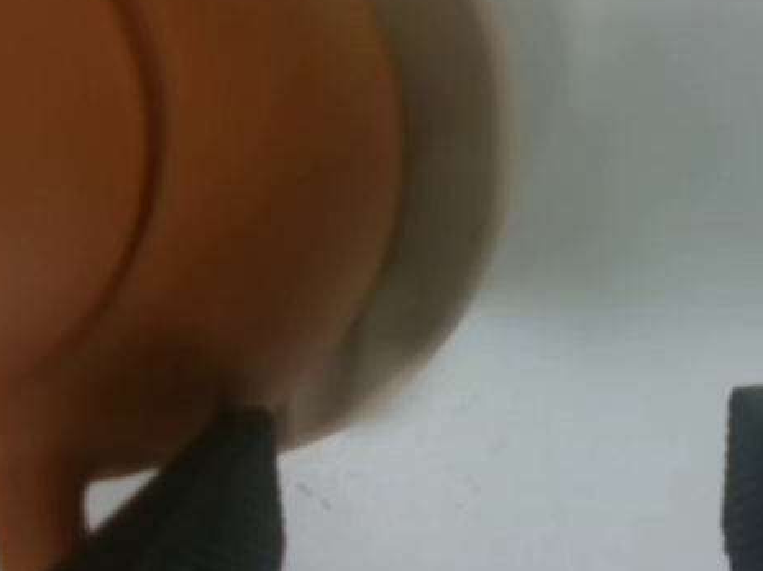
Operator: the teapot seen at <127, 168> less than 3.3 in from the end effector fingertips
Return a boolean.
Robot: True
